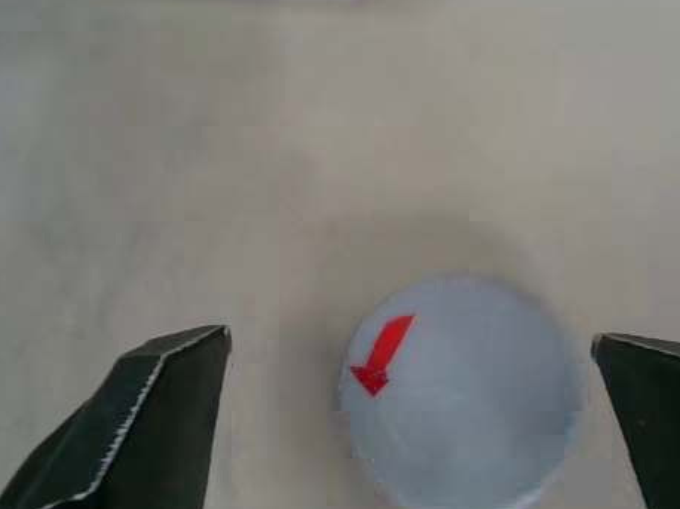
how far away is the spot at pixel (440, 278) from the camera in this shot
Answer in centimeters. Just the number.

12.9

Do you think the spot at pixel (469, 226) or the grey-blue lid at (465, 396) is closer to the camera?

grey-blue lid at (465, 396)

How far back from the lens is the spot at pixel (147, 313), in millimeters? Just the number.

145

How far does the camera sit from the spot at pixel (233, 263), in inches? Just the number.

5.8

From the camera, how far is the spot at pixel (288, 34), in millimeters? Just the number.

172

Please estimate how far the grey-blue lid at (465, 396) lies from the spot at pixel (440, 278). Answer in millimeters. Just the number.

28

